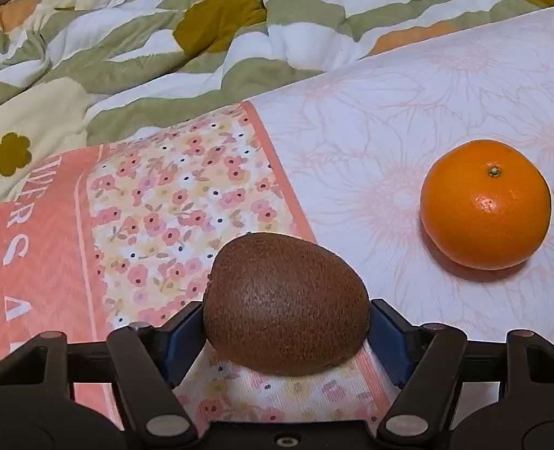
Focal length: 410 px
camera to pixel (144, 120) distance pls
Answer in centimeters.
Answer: about 49 centimeters
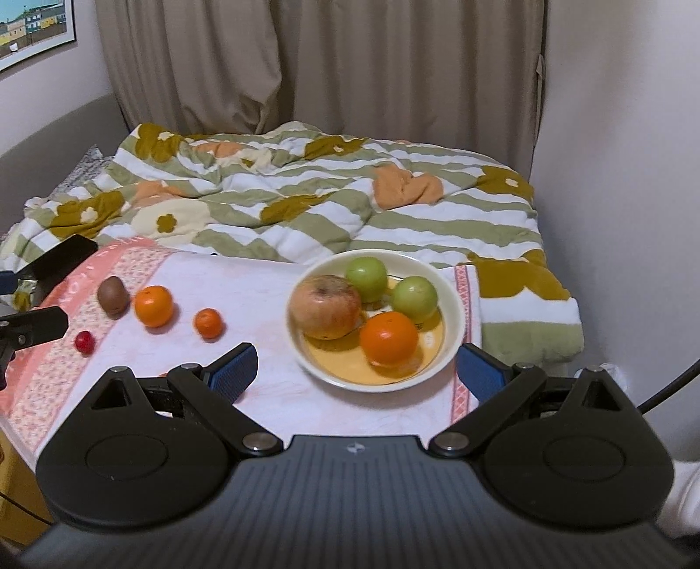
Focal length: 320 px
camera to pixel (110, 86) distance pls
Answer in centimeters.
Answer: about 123 centimeters
